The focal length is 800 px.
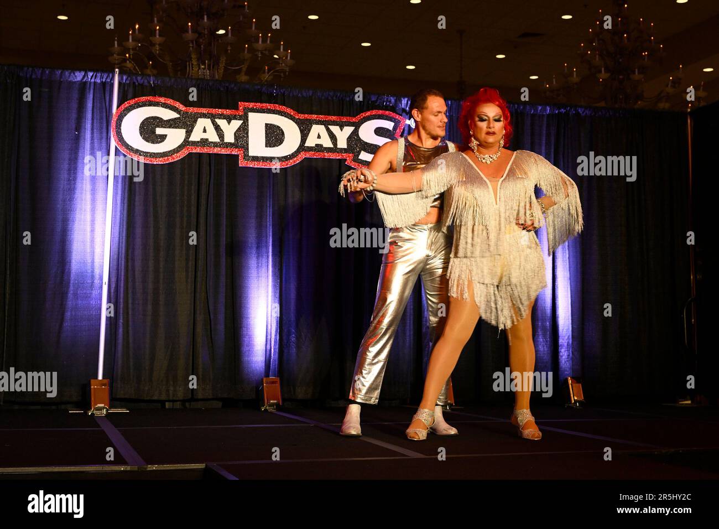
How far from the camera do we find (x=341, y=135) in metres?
5.35

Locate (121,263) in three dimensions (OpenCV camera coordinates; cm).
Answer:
(-148, -1, 496)

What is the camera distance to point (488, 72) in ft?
36.8

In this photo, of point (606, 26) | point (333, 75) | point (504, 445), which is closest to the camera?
point (504, 445)

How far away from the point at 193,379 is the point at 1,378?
1120 millimetres

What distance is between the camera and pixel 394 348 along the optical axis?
17.5ft

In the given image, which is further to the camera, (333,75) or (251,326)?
(333,75)

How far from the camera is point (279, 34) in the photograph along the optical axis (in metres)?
9.76

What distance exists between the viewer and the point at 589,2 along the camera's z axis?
8523 mm

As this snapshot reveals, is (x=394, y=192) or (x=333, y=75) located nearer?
(x=394, y=192)

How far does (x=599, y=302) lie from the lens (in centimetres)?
565

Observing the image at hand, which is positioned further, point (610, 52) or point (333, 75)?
point (333, 75)

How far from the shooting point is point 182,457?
2980mm

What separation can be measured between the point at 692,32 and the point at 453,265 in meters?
7.67

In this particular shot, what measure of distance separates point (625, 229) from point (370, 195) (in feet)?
8.61

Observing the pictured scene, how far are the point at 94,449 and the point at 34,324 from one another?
1.90m

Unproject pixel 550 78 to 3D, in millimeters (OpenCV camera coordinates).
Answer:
(2755, -2683, 11477)

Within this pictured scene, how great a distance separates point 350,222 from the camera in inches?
211

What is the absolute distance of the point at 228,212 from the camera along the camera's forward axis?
5.18m

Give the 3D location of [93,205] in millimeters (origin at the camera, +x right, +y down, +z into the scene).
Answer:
(-1654, -369, 4945)

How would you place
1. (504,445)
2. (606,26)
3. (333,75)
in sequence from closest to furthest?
(504,445)
(606,26)
(333,75)

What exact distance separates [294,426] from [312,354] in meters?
1.15

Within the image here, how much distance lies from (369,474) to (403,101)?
11.2 feet
